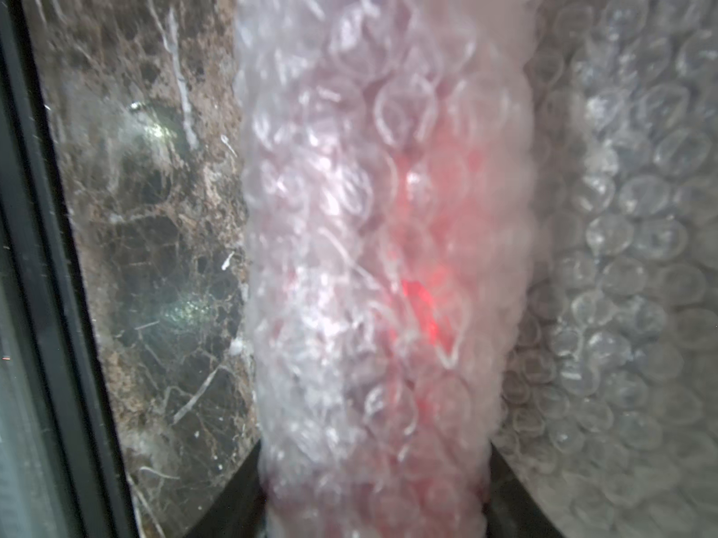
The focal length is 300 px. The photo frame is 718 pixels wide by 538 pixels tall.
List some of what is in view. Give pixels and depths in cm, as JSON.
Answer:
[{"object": "bubble wrap", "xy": [667, 279], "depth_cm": 7.8}]

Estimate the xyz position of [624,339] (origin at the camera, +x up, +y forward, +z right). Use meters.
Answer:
(-0.019, 0.083, 0.077)

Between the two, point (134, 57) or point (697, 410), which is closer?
point (697, 410)

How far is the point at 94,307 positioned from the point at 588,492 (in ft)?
0.736

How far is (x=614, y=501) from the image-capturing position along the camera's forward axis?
0.300ft

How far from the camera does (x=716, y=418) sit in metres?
0.079

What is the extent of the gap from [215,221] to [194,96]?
0.146 feet

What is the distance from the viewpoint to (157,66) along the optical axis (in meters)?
0.123

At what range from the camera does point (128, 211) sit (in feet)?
0.463

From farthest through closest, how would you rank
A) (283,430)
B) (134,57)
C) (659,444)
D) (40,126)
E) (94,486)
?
(94,486), (40,126), (134,57), (659,444), (283,430)

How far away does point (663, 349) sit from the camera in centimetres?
8.1

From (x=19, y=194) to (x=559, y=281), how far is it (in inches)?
9.70

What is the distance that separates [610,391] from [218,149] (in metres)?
0.155

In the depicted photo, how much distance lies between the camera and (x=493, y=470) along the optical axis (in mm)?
71

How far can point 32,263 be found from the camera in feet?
0.553

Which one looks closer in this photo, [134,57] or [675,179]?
[675,179]

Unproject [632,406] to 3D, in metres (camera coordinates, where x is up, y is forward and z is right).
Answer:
(-0.038, 0.086, 0.081)

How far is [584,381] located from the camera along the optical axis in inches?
3.50
